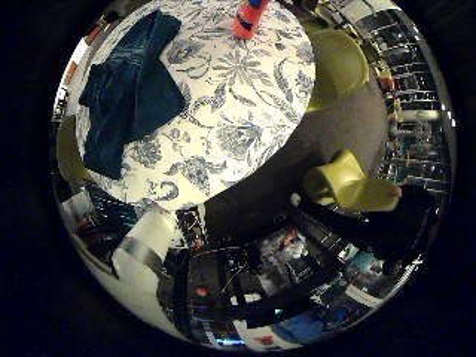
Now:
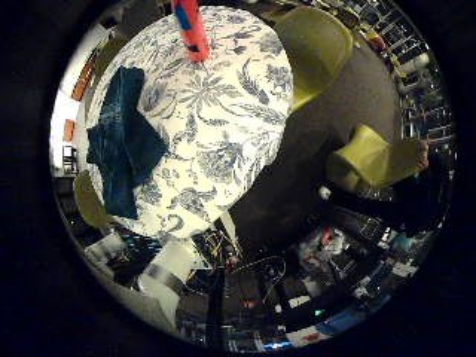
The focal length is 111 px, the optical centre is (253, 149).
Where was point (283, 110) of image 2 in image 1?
[301, 113]
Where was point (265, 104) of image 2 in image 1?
[289, 102]
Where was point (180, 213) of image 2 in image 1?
[178, 181]
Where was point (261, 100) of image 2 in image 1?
[287, 97]
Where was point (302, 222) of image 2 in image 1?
[269, 220]
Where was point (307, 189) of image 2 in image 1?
[281, 192]
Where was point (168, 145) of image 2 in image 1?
[188, 105]
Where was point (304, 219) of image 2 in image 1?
[271, 218]
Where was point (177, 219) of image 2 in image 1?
[172, 188]
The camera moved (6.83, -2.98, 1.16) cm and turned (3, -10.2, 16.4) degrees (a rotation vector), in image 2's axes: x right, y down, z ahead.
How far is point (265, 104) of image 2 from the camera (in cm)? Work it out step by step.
Same point in image 1: (289, 102)
Lens distortion: small
Without the rotation = (289, 102) rotated by (-3, 10.2, -16.4) degrees = (296, 94)
Disparity in x = 296 − 265 = 31 px
Pixels from centre = 296 − 253 = 43 px
Depth = (focal length × move right − pixels from centre × move ahead) ÷ disparity = (111 × 6.83 − 43 × 1.16) ÷ 31 = (758.13 − 49.88) ÷ 31 = 708.25 ÷ 31 = 22.8 cm
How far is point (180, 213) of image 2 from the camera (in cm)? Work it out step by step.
Same point in image 1: (178, 181)
Lens distortion: too large to triangulate
Depth by eye ≈ 18.6 cm
